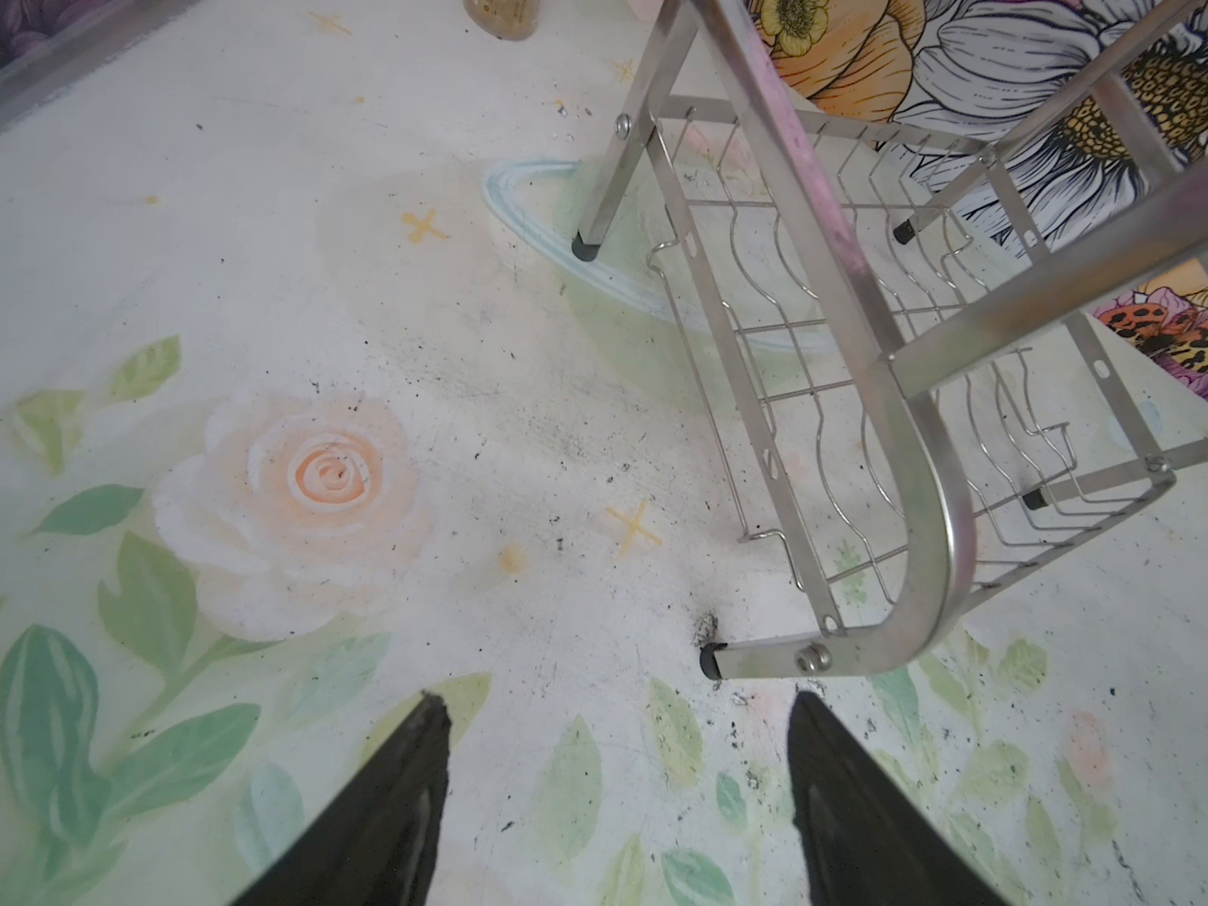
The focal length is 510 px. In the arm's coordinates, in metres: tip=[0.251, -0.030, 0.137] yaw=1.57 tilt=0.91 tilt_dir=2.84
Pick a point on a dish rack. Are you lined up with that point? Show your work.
Dish rack: pixel (874, 322)
Going straight down, the gripper lands at: (511, 690)
Gap right in the picture ≈ 0.063 m
Gap up in the picture ≈ 0.087 m
Picture right, in the arm's axes = (cos(yaw), sin(yaw)) = (cos(1.57), sin(1.57)) = (0.001, 1.000)
Picture up, in the arm's axes = (-sin(yaw), cos(yaw)) = (-1.000, 0.001)
Move = gap right * picture right + gap up * picture up = 0.063 * (0.001, 1.000) + 0.087 * (-1.000, 0.001) = (-0.087, 0.063) m
New position = tip + move = (0.251, -0.030) + (-0.087, 0.063) = (0.164, 0.033) m
Length of the move = sqrt((-0.087)^2 + 0.063^2) = 0.107 m
Lined up (within 0.02 m)? 0.107 >= 0.02, so no
